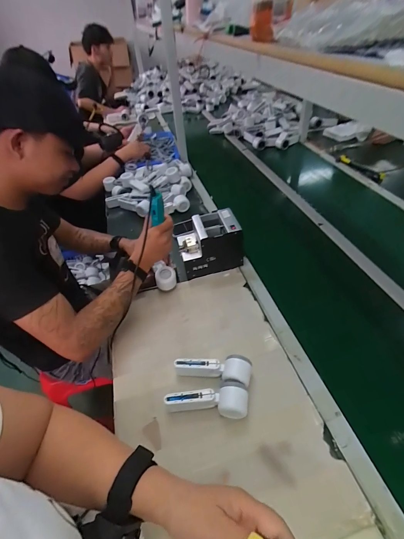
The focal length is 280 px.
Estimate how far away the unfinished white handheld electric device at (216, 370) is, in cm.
62.1
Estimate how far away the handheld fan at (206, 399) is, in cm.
57.3
